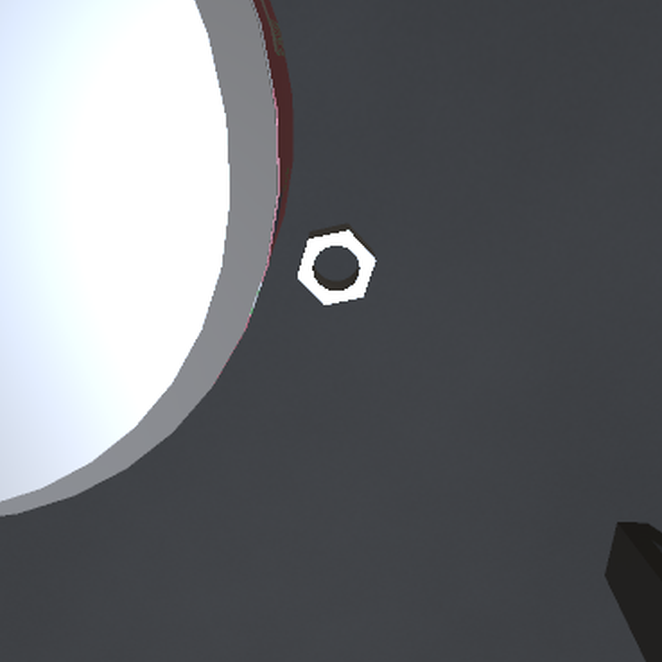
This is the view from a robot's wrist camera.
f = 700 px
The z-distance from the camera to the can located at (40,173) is 6.4 cm.
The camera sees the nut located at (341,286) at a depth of 10.1 cm.
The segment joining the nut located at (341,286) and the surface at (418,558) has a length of 5.3 cm.
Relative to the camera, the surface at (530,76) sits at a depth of 9.4 cm.
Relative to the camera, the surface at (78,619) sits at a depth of 12.7 cm.
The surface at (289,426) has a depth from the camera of 11.3 cm.
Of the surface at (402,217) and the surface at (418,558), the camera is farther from the surface at (418,558).
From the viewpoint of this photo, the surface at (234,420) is 11.2 cm away.
